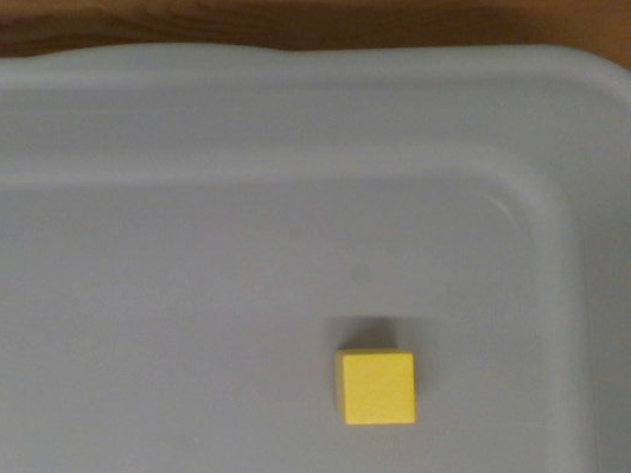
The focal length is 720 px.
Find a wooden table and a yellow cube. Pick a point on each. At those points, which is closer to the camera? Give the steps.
Wooden table: pixel (108, 5), depth ~ 50.1 cm
Yellow cube: pixel (377, 387), depth ~ 44.5 cm
Compare the depths: 44.5 < 50.1
Answer: yellow cube
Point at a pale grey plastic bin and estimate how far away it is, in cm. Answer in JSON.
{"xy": [227, 119], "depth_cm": 49.0}
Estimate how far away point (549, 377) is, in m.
0.492
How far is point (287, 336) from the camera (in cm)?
49.1
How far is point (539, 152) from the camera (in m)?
0.483
